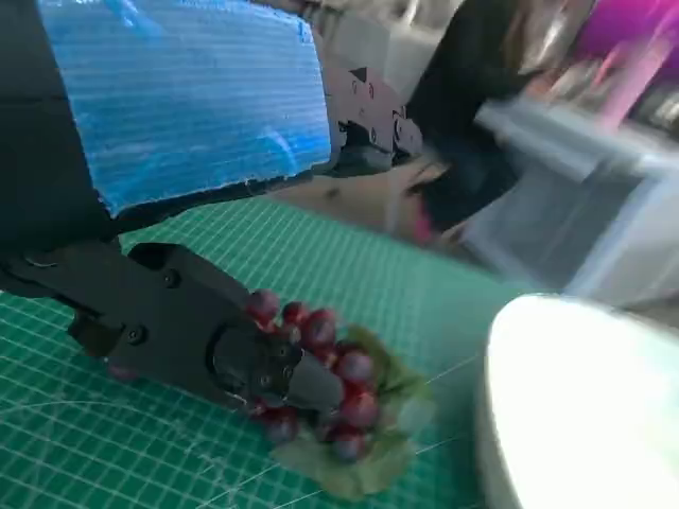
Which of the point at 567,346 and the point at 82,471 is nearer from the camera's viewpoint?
the point at 82,471

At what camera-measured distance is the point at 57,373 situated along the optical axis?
223 millimetres

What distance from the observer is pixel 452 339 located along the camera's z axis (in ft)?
1.122

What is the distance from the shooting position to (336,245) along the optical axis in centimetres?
41.4

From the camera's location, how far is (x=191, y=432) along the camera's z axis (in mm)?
217

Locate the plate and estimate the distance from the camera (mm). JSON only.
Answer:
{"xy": [584, 415], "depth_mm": 297}

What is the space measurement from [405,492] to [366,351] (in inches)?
3.03

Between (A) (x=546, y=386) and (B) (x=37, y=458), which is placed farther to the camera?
(A) (x=546, y=386)

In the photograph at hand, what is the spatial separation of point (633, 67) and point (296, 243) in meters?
1.288

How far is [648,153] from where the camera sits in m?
1.162

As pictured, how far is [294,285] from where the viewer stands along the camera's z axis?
0.342m

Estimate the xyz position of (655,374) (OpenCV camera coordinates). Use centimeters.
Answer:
(23.2, 8.6, 30.2)

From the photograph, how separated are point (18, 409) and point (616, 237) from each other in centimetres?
153.3

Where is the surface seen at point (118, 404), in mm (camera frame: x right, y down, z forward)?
(-116, 78, 218)

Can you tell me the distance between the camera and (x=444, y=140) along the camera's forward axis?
1578 millimetres

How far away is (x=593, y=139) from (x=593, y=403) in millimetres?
1213

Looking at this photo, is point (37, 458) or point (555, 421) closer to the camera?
point (37, 458)

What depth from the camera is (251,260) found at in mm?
354
